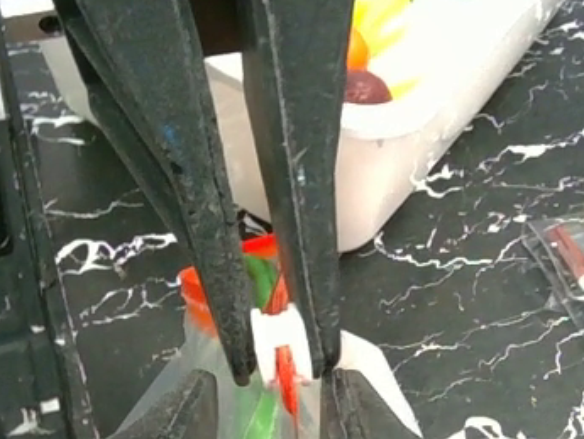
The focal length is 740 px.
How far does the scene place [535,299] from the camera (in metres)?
0.459

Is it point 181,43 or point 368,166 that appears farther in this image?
point 368,166

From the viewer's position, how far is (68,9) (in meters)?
0.146

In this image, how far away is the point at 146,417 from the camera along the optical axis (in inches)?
4.50

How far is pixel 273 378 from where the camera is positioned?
13.1cm

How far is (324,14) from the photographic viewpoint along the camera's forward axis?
0.119m

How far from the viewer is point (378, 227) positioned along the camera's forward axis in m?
0.474

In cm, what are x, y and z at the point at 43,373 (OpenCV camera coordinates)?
(-14.4, 8.9, 42.0)

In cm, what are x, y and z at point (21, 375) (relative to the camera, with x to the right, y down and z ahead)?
(-15.6, 9.0, 41.8)

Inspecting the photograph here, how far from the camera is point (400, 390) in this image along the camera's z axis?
0.416 metres

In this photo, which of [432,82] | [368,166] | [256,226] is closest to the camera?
[432,82]

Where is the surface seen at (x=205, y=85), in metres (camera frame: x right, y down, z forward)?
(-0.014, -0.021, 0.123)

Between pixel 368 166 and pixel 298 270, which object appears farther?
pixel 368 166

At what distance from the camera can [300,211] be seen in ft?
0.417

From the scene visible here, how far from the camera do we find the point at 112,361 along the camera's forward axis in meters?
0.424

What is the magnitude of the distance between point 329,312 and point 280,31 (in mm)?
49

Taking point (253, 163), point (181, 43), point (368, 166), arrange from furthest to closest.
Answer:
point (253, 163) > point (368, 166) > point (181, 43)

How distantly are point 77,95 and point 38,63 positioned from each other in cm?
8.5

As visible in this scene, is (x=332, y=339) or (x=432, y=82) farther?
(x=432, y=82)

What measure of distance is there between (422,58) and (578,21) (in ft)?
0.514

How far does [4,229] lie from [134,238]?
3.30 inches

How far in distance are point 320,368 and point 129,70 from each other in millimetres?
61

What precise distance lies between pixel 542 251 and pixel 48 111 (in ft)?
1.206
